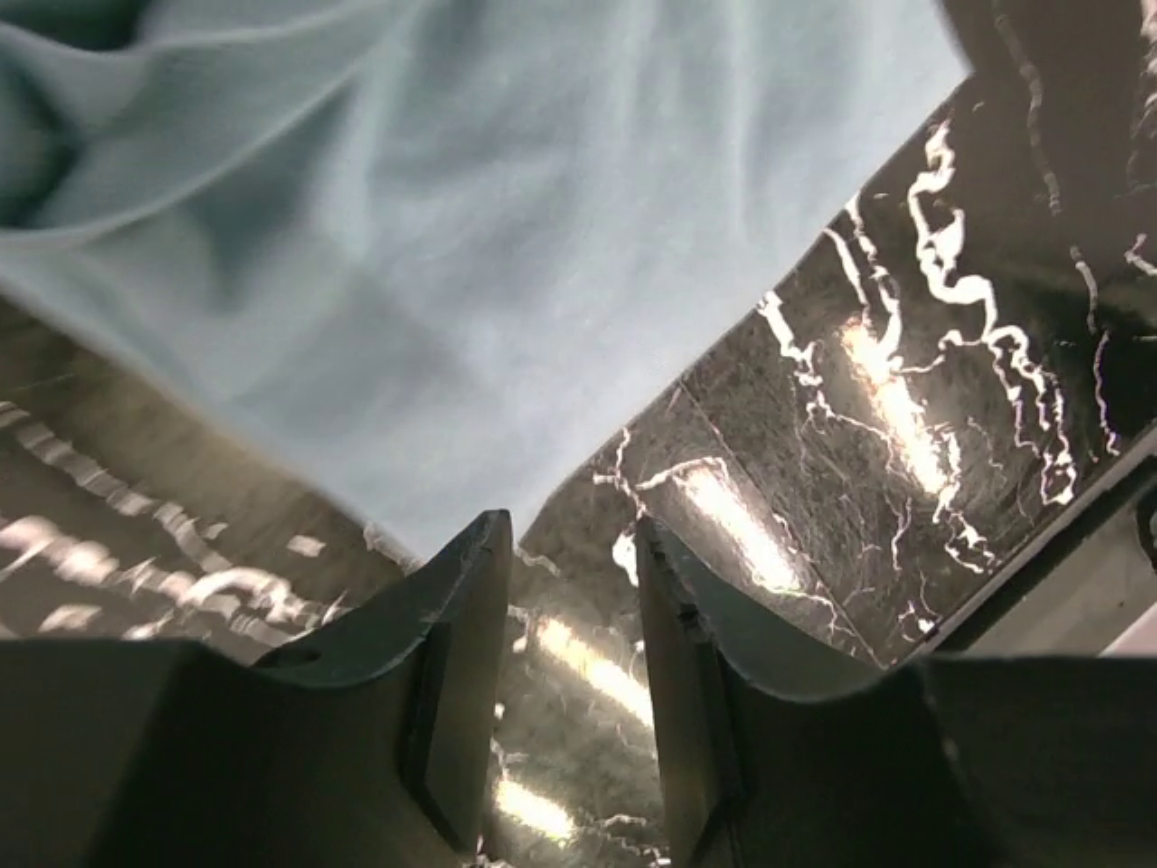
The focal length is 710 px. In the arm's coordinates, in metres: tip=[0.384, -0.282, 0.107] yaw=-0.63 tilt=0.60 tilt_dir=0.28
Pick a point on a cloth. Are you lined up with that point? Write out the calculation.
Cloth: at (416, 239)
Where the gripper would land if lowered straight down: (489, 429)
Gap right in the picture ≈ -0.016 m
Gap up in the picture ≈ 0.052 m
Picture right, in the arm's axes = (cos(yaw), sin(yaw)) = (cos(-0.63), sin(-0.63)) = (0.808, -0.589)
Picture up, in the arm's axes = (-sin(yaw), cos(yaw)) = (0.589, 0.808)
Move = gap right · picture right + gap up · picture up = -0.016 · (0.808, -0.589) + 0.052 · (0.589, 0.808) = (0.018, 0.051) m
New position = tip + move = (0.384, -0.282) + (0.018, 0.051) = (0.402, -0.231) m
Distance to move = √(0.018² + 0.051²) = 0.054 m
Lined up (within 0.02 m)? 0.054 ≥ 0.02, so no
